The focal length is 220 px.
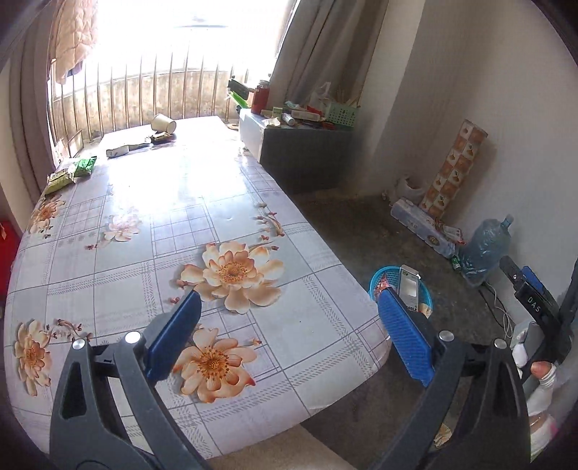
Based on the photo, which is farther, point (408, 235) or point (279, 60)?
point (408, 235)

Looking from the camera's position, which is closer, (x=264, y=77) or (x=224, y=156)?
(x=224, y=156)

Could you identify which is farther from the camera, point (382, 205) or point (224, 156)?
point (382, 205)

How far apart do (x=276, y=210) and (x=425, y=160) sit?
5.098 ft

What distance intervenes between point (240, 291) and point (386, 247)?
1.02 m

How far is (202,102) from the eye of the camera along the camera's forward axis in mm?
1773

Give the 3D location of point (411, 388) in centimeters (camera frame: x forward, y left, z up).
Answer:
(57.4, -44.6, -58.7)

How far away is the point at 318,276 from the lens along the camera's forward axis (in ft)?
0.96

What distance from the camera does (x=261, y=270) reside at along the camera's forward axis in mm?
284

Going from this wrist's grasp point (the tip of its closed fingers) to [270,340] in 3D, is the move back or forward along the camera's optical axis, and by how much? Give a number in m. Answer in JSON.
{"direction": "forward", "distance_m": 0.089}

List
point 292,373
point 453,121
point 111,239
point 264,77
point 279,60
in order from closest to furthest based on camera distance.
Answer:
1. point 292,373
2. point 111,239
3. point 279,60
4. point 453,121
5. point 264,77

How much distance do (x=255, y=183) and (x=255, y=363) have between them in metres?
0.33

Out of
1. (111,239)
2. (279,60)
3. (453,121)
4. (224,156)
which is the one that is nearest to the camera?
(111,239)

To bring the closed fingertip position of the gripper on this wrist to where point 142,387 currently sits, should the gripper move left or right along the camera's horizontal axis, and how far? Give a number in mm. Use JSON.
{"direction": "left", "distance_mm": 41}

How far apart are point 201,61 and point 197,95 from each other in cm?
35.5

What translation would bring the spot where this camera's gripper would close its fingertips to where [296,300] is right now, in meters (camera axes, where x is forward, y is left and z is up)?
(0.131, -0.008, -0.052)

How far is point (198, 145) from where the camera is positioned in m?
0.52

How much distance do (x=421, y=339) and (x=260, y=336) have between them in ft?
0.63

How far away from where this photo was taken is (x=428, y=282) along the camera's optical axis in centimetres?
97.9

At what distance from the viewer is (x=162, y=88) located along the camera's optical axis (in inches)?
58.05

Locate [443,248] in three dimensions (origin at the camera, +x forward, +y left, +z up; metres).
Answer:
(1.131, -0.944, -0.114)

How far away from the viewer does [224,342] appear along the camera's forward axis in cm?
20.6

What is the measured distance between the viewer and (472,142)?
897 millimetres

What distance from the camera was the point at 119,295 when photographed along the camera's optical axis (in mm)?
205

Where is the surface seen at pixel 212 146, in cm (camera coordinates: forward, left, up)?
(52.2, 20.3, 21.5)

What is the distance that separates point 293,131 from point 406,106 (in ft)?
2.33

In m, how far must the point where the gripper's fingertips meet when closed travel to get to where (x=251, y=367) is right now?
0.13
